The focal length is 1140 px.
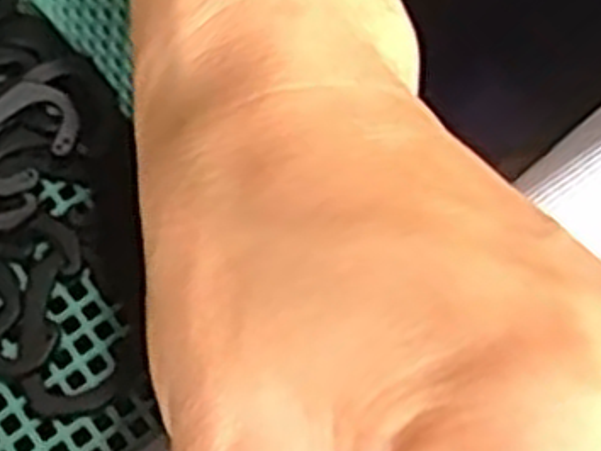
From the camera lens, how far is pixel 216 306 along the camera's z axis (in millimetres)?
148

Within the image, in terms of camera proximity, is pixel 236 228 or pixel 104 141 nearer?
pixel 236 228

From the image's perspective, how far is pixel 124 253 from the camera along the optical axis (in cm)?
36.4

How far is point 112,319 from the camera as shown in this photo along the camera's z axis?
35.4 cm

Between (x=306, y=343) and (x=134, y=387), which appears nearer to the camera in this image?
(x=306, y=343)

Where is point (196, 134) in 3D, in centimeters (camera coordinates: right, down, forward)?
(-1.5, -1.3, 15.8)

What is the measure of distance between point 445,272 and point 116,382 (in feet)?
0.74

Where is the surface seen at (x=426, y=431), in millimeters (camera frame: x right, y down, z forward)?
(14, 23, 132)

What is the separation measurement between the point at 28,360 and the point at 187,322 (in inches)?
8.09

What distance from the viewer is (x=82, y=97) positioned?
14.40 inches

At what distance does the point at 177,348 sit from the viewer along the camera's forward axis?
0.15m

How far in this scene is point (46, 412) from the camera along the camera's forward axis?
34.0 cm

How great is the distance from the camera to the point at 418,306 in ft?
0.44

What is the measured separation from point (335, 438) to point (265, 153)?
37 mm

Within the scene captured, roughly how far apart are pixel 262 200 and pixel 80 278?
0.22 m

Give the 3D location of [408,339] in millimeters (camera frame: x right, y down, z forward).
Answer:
(12, 13, 133)

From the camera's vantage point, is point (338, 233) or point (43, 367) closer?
point (338, 233)

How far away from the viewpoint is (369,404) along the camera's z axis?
13.6 centimetres

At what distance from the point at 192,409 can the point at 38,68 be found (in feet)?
0.77

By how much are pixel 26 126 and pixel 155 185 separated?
21.8 cm

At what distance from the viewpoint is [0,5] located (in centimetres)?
39.0
